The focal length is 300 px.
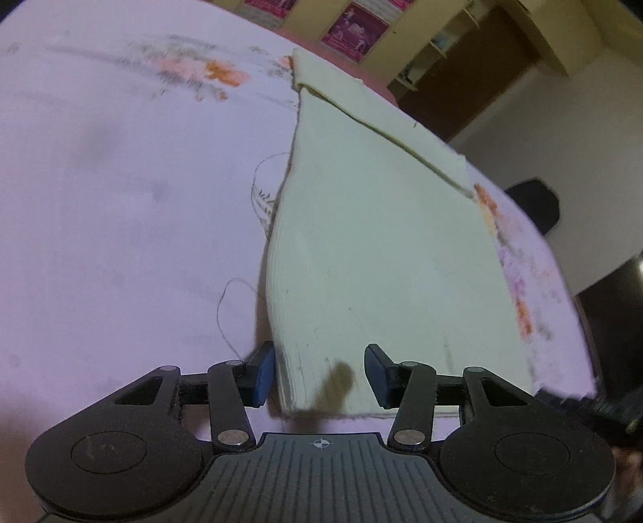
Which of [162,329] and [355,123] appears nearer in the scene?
[162,329]

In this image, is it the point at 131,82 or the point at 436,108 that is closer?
the point at 131,82

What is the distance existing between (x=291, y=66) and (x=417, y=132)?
23.4 centimetres

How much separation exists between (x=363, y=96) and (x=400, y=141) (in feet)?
0.348

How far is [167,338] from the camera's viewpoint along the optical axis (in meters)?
0.111

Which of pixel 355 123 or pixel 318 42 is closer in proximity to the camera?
pixel 355 123

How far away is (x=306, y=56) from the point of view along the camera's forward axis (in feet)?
1.184

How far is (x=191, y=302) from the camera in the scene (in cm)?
12.3

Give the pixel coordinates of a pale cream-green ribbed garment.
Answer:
(382,241)

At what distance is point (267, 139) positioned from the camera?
0.201 m

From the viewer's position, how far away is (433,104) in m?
2.641

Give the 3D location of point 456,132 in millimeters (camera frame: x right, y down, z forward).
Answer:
(1605, -1723, 2901)

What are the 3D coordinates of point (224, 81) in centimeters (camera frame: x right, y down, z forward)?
(-8.6, -18.0, 21.6)

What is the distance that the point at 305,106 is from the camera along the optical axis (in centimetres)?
27.1

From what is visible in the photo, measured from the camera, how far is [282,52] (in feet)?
1.120

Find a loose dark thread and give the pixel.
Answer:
(218,320)

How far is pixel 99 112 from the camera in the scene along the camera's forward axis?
0.125 m

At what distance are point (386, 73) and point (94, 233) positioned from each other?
2766mm

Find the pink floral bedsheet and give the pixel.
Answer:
(121, 201)

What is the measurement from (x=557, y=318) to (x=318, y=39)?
253.7 centimetres
